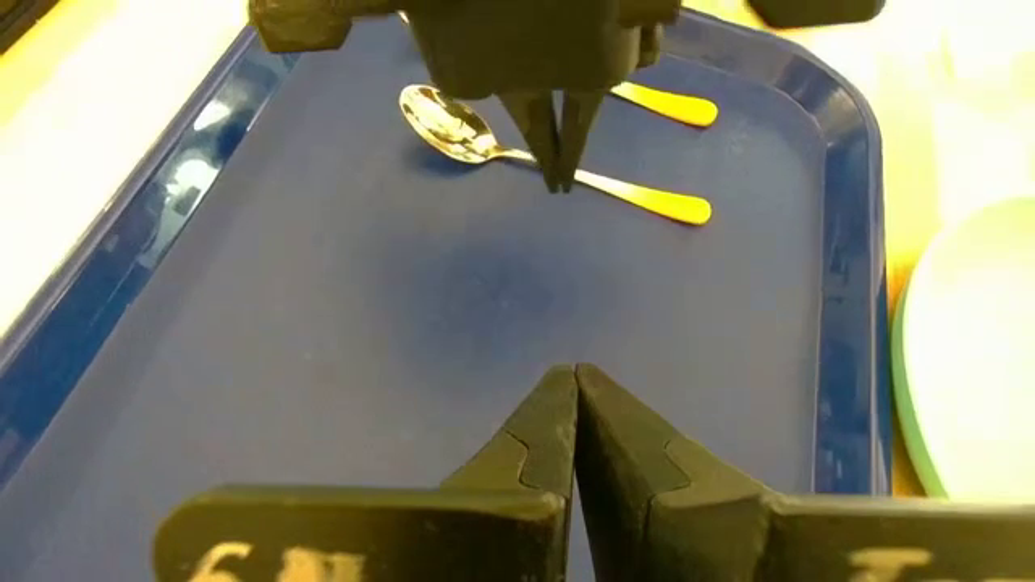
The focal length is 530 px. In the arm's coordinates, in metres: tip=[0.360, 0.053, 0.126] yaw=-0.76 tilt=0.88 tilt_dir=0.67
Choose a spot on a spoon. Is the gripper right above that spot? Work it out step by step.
Spoon: pixel (469, 133)
Where the gripper would land: (502, 485)
Error right in the image ~ -0.022 m
Error up in the image ~ 0.167 m
Image right, in the arm's axes = (cos(yaw), sin(yaw)) = (cos(-0.76), sin(-0.76)) = (0.725, -0.689)
Image up, in the arm's axes = (-sin(yaw), cos(yaw)) = (0.689, 0.725)
Move = error right * image right + error up * image up = -0.022 * (0.725, -0.689) + 0.167 * (0.689, 0.725) = (0.099, 0.136) m
New position = tip + move = (0.360, 0.053) + (0.099, 0.136) = (0.459, 0.189) m
Length of the move = sqrt(0.099**2 + 0.136**2) = 0.168 m
Lined up (within 0.02 m)? 0.168 >= 0.02, so no
